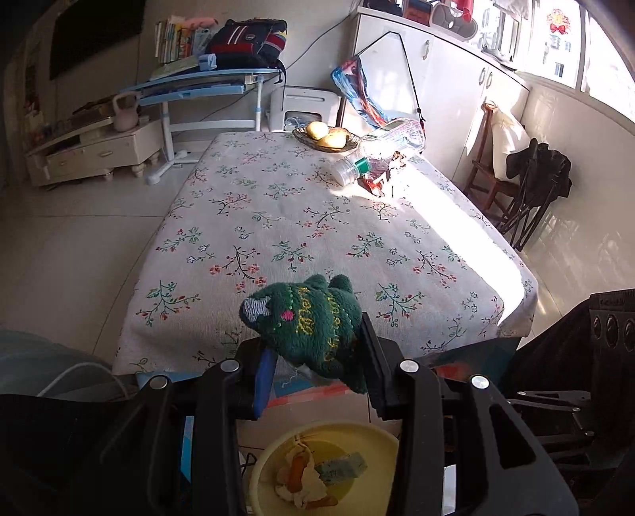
> In this photo, does the floral table @ (298, 206) lie less than 170 mm from the point the shot was taken from?
no
> The crumpled wrapper @ (377, 183) or the green plush toy @ (314, 318): which one is farther away from the camera? Reply in plain English.
In this photo, of the crumpled wrapper @ (377, 183) and the green plush toy @ (314, 318), the more distant one is the crumpled wrapper.
> If I'm looking through this camera, how far away is the yellow bin @ (385, 439)? In mm, please. Reply in plain English.
The yellow bin @ (385, 439) appears at a camera distance of 257 mm.
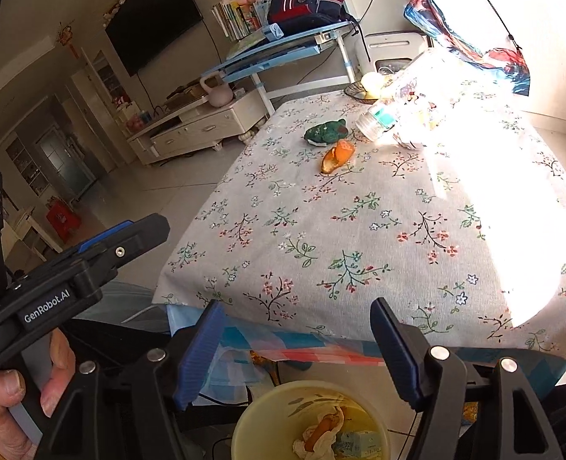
> In this photo, does the spot at (446, 175) lie less than 500 mm from the point the shot was taken from?
yes
> The orange peel @ (337, 155) or the floral tablecloth @ (380, 227): which one is farther away from the camera? Reply in plain English.
In this photo, of the orange peel @ (337, 155) and the floral tablecloth @ (380, 227), the more distant one is the orange peel.
> If I'm looking through this camera, how far away is the yellow bin @ (264, 417)? In mm, please. Reply in plain English.
The yellow bin @ (264, 417) appears at a camera distance of 319 mm.
